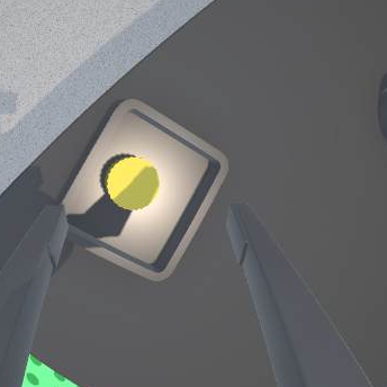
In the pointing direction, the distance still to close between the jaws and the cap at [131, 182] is 0.082m.
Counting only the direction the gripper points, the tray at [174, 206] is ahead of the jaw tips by 0.098m.
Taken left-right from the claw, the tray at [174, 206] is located 0.024m right.
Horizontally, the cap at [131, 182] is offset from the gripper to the left.
